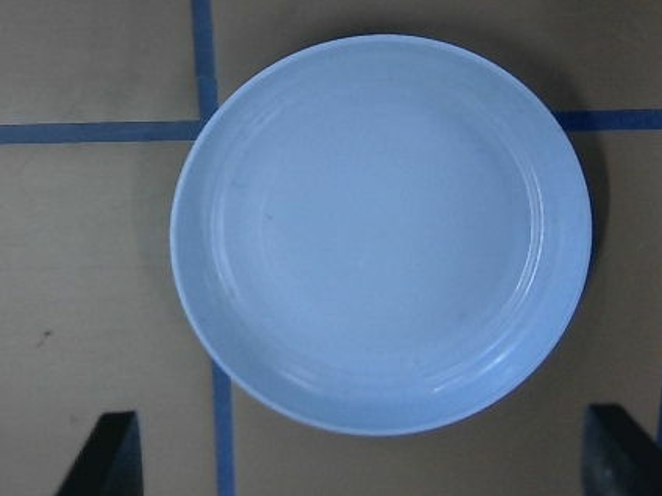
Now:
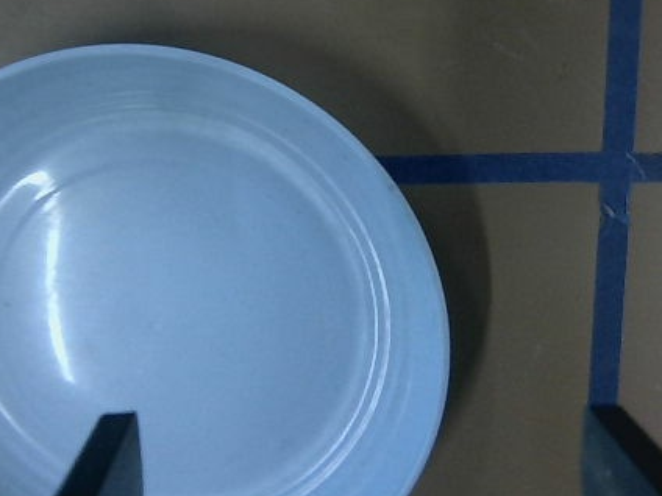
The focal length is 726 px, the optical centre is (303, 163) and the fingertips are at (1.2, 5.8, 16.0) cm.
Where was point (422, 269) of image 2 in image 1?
[572, 188]
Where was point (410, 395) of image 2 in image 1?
[556, 279]
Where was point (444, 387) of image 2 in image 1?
[583, 274]
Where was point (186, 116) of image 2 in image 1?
[406, 82]
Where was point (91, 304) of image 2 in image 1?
[327, 217]
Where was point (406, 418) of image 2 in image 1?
[552, 296]
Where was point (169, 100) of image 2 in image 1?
[396, 72]
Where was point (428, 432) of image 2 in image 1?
[569, 306]
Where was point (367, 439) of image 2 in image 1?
[521, 311]
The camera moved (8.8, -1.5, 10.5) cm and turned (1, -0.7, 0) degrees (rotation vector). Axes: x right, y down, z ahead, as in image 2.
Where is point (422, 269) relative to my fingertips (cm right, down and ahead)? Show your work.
In image 1: (572, 188)
Lens distortion: small
Without the rotation = (572, 188) rotated by (-1, 0.7, 0) degrees = (582, 201)
Parallax in x = 582 - 422 = 160 px
Pixels from centre = 582 - 303 = 279 px
Depth = (focal length × move right - pixels from centre × move ahead) / parallax = (726 × 8.8 - 279 × 10.5) / 160 = (6388.8 - 2929.5) / 160 = 3459.3 / 160 = 21.6 cm
Right of the camera = (x - centre x) × depth / focal length = (422 - 303) × 21.6 / 726 = 3.5 cm
Down from the camera = (y - centre y) × depth / focal length = (269 - 163) × 21.6 / 726 = 3.2 cm
Offset = (right, down, depth) - fingertips = (3.5, 3.2, 21.6) - (1.2, 5.8, 16.0) = (2.3, -2.6, 5.6) cm
Between the fingers? no
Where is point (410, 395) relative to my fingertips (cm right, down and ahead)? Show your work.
In image 1: (556, 279)
Lens distortion: small
Without the rotation = (556, 279) rotated by (-1, 0.7, 0) degrees = (567, 293)
Parallax in x = 567 - 410 = 157 px
Pixels from centre = 567 - 303 = 264 px
Depth = (focal length × move right - pixels from centre × move ahead) / parallax = (726 × 8.8 - 264 × 10.5) / 157 = (6388.8 - 2772) / 157 = 3616.8 / 157 = 23.0 cm
Right of the camera = (x - centre x) × depth / focal length = (410 - 303) × 23.0 / 726 = 3.4 cm
Down from the camera = (y - centre y) × depth / focal length = (395 - 163) × 23.0 / 726 = 7.3 cm
Offset = (right, down, depth) - fingertips = (3.4, 7.3, 23.0) - (1.2, 5.8, 16.0) = (2.2, 1.5, 7.0) cm
Between the fingers? no
